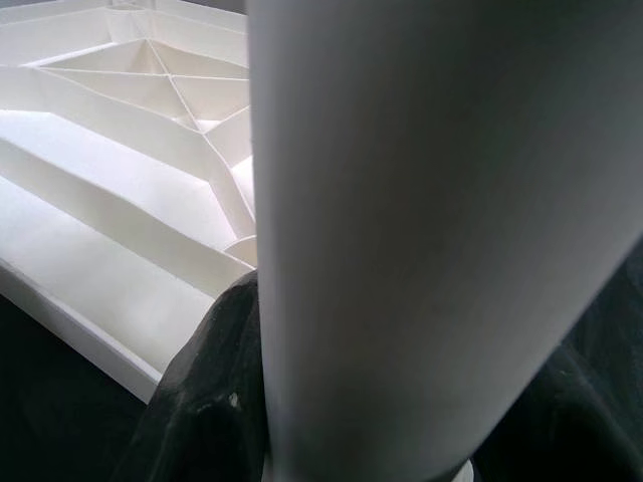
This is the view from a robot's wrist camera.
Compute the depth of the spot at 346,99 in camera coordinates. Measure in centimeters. approx. 4 cm
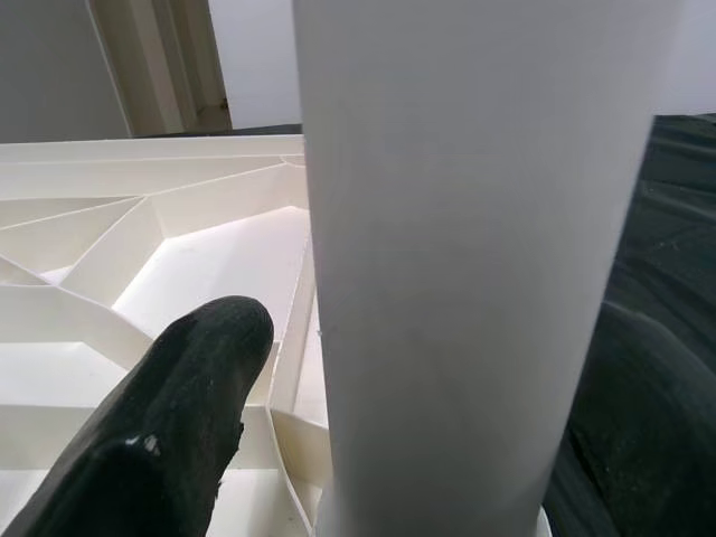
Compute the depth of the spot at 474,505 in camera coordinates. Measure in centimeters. approx. 7 cm
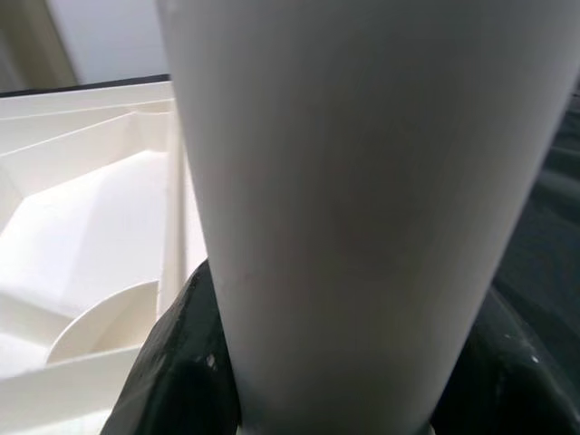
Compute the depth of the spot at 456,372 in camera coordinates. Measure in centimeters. approx. 6 cm
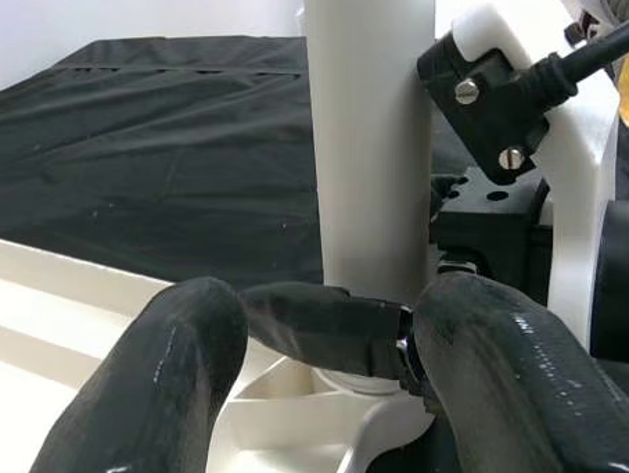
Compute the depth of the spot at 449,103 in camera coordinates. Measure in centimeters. approx. 14 cm
